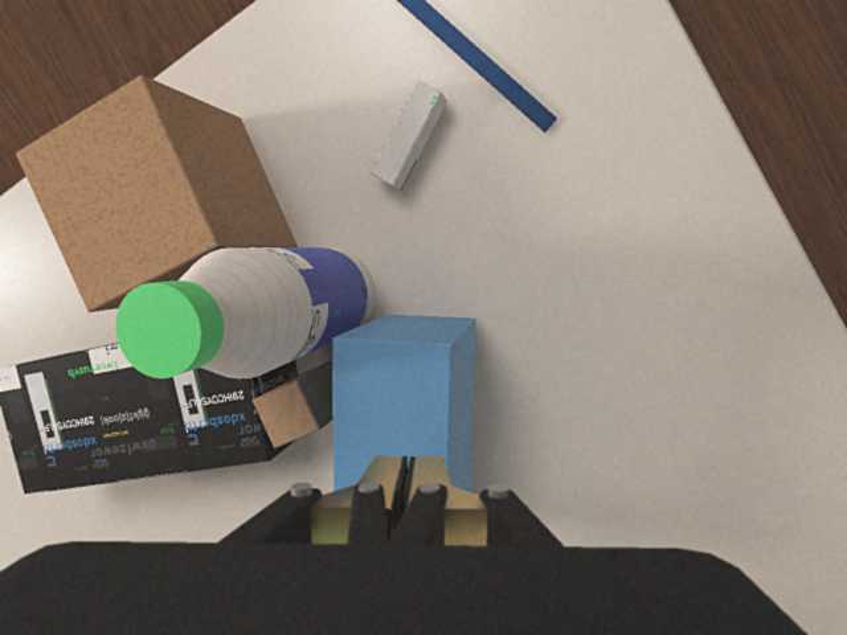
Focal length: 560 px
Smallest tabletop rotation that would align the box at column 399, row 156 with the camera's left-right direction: 61°
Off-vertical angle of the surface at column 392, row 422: 90°
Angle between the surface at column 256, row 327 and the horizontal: 67°
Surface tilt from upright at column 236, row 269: 23°
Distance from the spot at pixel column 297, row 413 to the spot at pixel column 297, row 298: 7 cm
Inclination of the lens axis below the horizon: 76°
